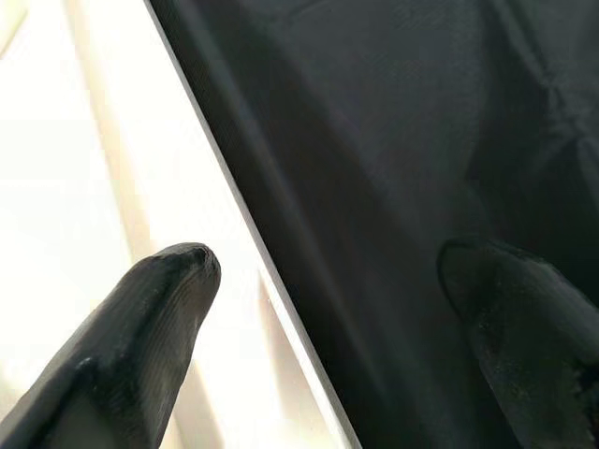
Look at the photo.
Does the surface at <507, 340> sit beyond the 100 millimeters mark from the camera? True or false? -> False
Does the surface at <581, 32> sit beyond the 100 millimeters mark from the camera? True or false? -> True
Does the surface at <167, 271> sit beyond the 35 millimeters mark from the camera? True or false? -> True
Does the surface at <474, 114> sit beyond the 270 millimeters mark from the camera? True or false? -> False
Does the surface at <552, 98> sit beyond the 210 millimeters mark from the camera? True or false? -> False
